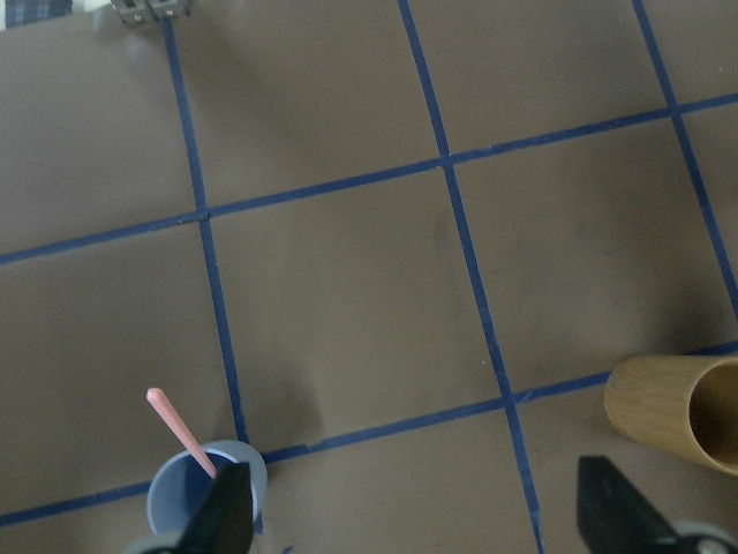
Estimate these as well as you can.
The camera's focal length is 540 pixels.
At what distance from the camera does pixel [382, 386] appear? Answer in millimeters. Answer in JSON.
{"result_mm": 497}

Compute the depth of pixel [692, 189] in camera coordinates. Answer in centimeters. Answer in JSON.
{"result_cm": 52.4}

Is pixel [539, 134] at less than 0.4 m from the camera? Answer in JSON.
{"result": false}

